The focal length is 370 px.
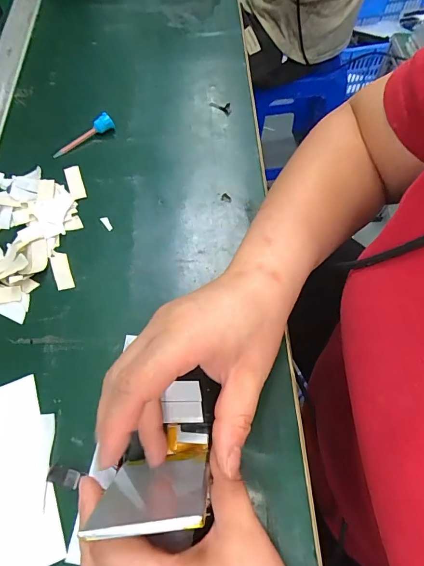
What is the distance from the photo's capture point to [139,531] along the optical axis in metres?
0.180

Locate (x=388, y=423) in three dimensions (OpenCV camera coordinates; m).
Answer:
(0.099, 0.079, 0.208)

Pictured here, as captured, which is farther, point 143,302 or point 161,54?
point 161,54

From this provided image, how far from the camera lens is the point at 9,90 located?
462 mm

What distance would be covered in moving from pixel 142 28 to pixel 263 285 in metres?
0.490

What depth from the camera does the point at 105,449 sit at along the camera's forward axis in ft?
0.602

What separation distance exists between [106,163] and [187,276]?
16.5cm

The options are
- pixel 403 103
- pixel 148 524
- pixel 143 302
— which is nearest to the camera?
pixel 148 524

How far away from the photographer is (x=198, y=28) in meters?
0.516

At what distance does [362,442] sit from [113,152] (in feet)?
1.204

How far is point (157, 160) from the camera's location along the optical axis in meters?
0.407

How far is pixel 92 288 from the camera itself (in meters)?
0.341

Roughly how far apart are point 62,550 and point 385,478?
0.215 m

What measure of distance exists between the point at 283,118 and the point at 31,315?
126.1 cm

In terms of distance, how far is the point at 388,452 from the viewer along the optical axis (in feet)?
0.676

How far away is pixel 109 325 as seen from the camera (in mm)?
324

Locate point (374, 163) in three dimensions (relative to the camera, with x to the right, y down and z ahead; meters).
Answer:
(0.130, -0.096, 0.296)

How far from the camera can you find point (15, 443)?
0.279 metres

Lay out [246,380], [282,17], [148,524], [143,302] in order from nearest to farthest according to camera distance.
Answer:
[148,524] → [246,380] → [143,302] → [282,17]

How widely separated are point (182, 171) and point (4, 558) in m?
0.360

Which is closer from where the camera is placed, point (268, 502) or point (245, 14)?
point (268, 502)

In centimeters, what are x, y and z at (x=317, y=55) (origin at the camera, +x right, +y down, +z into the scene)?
(25.4, -54.6, 88.7)

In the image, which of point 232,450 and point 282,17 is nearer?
point 232,450
